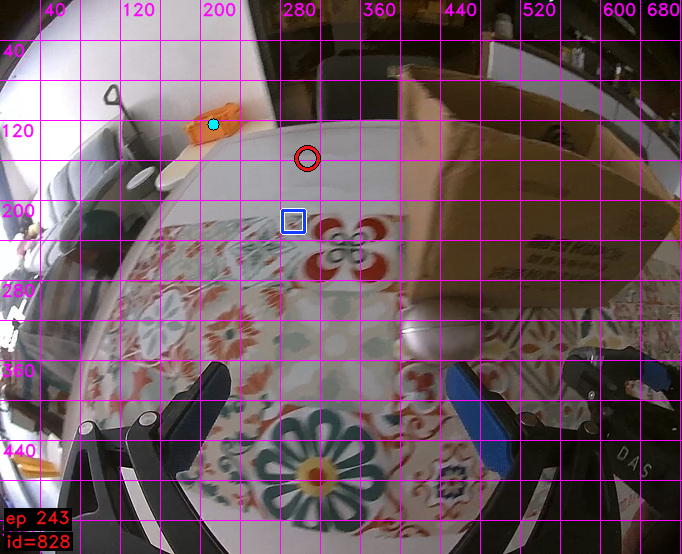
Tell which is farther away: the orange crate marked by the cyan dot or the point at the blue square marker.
The orange crate marked by the cyan dot
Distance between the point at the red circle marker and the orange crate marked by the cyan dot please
Around 1.110 m
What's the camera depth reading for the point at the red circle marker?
Around 0.364 m
